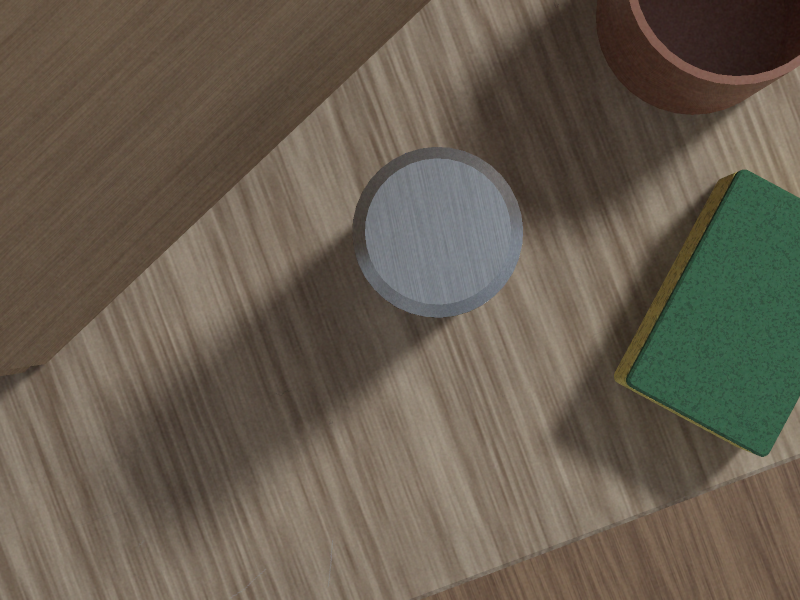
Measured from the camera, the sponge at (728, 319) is 56.5 centimetres away.
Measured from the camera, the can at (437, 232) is 47.0 centimetres away.
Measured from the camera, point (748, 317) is 56.5 centimetres away.
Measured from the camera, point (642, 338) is 58.0 centimetres away.
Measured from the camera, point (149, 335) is 60.4 centimetres away.
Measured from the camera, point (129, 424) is 60.3 centimetres away.
